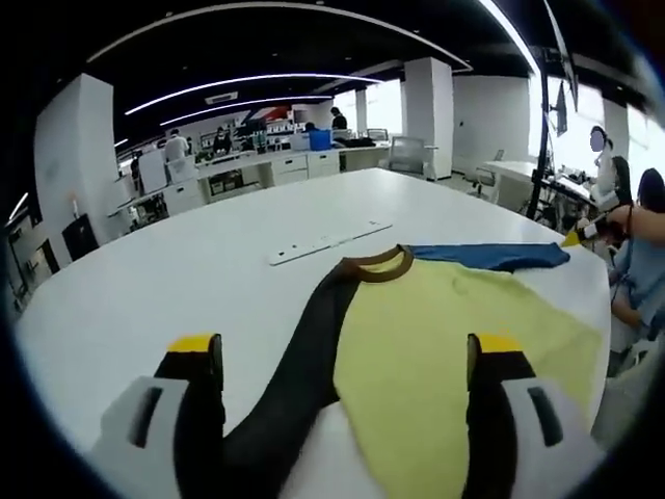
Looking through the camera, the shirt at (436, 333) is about 0.8 ft away.
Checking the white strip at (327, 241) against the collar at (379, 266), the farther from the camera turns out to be the white strip.
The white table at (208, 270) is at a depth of 1.3 ft.
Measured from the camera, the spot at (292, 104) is 18.5 ft away.
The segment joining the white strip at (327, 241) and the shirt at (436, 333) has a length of 1.0 ft.
